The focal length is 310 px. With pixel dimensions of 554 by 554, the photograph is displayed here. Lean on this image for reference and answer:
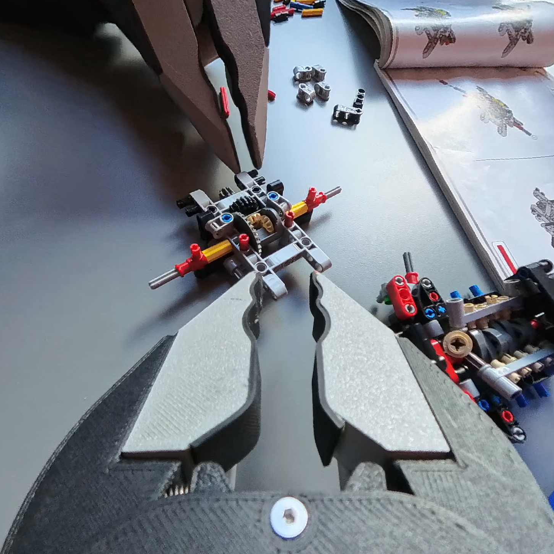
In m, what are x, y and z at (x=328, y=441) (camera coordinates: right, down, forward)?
(0.012, 0.040, 0.069)

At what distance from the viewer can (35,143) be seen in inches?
8.75

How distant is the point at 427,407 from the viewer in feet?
0.226

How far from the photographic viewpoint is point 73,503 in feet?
0.172

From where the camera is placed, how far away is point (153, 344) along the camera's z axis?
0.161 metres

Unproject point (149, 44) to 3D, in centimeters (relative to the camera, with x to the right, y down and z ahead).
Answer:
(-6.6, -12.0, 17.9)

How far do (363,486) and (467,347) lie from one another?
11.6 centimetres

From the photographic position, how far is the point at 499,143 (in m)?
0.267

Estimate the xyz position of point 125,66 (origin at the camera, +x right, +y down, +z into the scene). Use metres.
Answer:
(-0.121, -0.167, 0.274)

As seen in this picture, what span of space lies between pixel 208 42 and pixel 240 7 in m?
0.053

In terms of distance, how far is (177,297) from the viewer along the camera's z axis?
0.175m

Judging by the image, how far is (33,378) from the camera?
0.148 metres

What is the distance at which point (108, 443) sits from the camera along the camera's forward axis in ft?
0.206

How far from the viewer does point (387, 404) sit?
0.229ft
